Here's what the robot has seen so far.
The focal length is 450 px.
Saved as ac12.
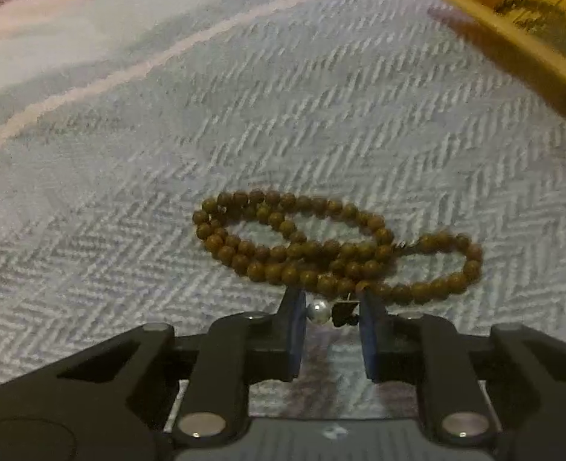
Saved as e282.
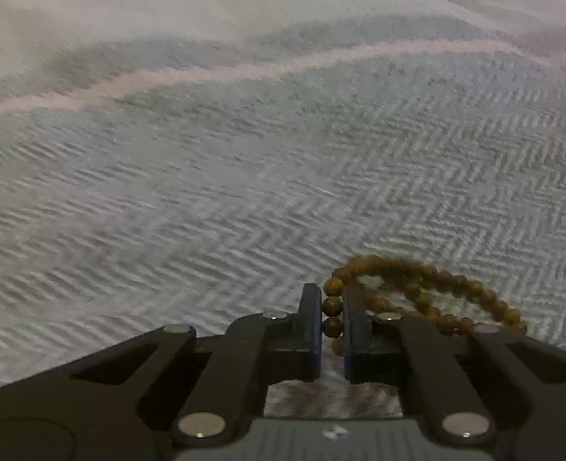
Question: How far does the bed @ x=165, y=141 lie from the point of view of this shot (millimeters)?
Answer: 261

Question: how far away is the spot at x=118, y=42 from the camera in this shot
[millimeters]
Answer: 329

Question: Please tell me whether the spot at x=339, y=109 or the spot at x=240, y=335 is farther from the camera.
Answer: spot at x=339, y=109

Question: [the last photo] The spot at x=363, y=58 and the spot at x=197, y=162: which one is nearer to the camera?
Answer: spot at x=197, y=162

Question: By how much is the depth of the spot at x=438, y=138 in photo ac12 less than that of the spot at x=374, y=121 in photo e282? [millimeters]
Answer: 45

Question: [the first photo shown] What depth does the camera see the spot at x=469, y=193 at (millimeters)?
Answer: 198

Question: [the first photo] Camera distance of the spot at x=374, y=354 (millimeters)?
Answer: 98

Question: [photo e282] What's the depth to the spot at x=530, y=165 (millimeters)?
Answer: 243

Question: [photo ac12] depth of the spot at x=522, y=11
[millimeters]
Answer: 294

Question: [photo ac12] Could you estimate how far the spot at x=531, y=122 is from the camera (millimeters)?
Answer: 220

